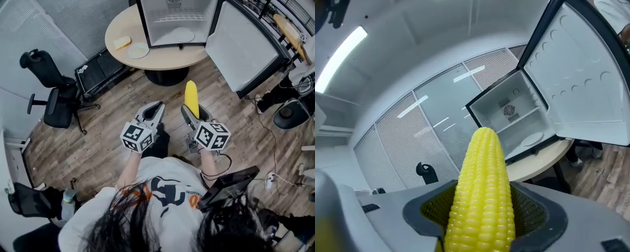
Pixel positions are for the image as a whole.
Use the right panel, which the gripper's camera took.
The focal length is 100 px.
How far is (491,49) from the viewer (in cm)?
182.8

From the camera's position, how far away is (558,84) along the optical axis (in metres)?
0.266

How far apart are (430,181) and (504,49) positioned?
2.904 m

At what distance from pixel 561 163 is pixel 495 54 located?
7.872 ft

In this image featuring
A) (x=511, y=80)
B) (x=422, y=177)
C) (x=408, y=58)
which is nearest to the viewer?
(x=511, y=80)

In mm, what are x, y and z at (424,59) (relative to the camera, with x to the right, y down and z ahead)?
(-1055, -1469, 1832)

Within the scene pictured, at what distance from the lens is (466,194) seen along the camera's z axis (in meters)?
0.073

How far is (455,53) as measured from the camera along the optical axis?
184.5 centimetres

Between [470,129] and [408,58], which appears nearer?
[470,129]

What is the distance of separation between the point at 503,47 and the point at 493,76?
2.925 ft

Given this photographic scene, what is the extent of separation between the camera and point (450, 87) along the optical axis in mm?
1733

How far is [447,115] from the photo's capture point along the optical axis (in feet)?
5.415

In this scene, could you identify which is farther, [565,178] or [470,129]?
[470,129]

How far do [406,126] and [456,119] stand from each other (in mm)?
962

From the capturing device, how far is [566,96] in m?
0.255

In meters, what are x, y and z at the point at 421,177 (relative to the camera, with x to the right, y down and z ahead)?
(-0.947, 0.892, 1.509)

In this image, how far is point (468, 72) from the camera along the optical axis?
5.835 feet
